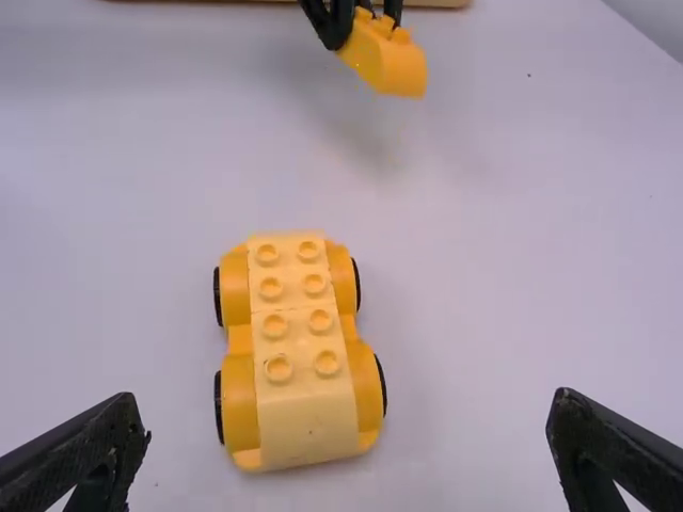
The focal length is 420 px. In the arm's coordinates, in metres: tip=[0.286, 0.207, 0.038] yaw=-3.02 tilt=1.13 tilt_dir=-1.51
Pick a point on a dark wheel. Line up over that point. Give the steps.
Dark wheel: pixel (217, 379)
Where the gripper would land: (321, 483)
Error right in the image ~ -0.041 m
Error up in the image ~ 0.028 m
Image right, in the arm's axes = (cos(yaw), sin(yaw)) = (cos(-3.02), sin(-3.02)) = (-0.993, -0.121)
Image up, in the arm's axes = (-sin(yaw), cos(yaw)) = (0.121, -0.993)
Move = error right * image right + error up * image up = -0.041 * (-0.993, -0.121) + 0.028 * (0.121, -0.993) = (0.044, -0.023) m
Goal = tip + move = (0.286, 0.207) + (0.044, -0.023) = (0.330, 0.184) m
Distance to move = sqrt(0.044**2 + (-0.023)**2) = 0.050 m
Already lined up (within 0.02 m)? 0.050 >= 0.02, so no
